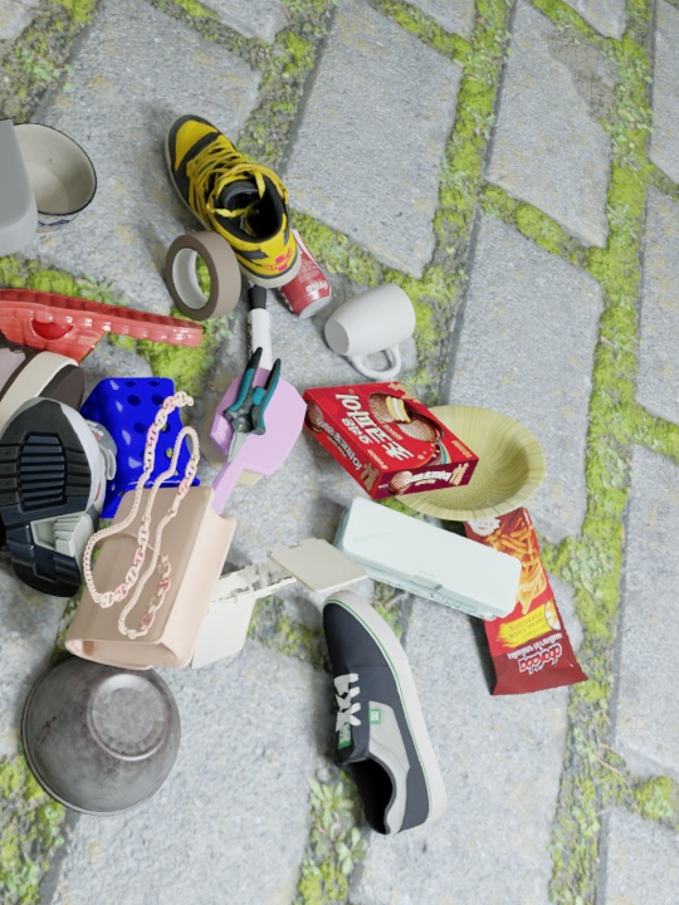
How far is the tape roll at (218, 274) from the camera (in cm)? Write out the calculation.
Opposite edges: (202, 231), (202, 321)
Real span across the line of sight ≈ 9.7 cm
Span in the image = 321 - 231 = 90 px
Focal length ≈ 1150 px
Depth = focal length · real span / span in the image = 1150 · 9.7 / 90 = 123.9 cm
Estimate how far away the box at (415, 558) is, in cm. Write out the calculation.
Opposite edges: (338, 527), (516, 597)
Real span across the line of sight ≈ 20.1 cm
Span in the image = √((516 - 338)² + (597 - 527)²) = 191 px
Depth = focal length · real span / span in the image = 1150 · 20.1 / 191 = 121.0 cm
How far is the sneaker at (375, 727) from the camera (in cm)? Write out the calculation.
Opposite edges: (337, 592), (405, 831)
Real span across the line of sight ≈ 23.9 cm
Span in the image = √((405 - 337)² + (831 - 592)²) = 248 px
Depth = focal length · real span / span in the image = 1150 · 23.9 / 248 = 110.8 cm
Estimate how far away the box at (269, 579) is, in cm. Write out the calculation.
Opposite edges: (190, 665), (362, 568)
Real span across the line of sight ≈ 18.0 cm
Span in the image = √((362 - 190)² + (665 - 568)²) = 197 px
Depth = focal length · real span / span in the image = 1150 · 18.0 / 197 = 105.1 cm
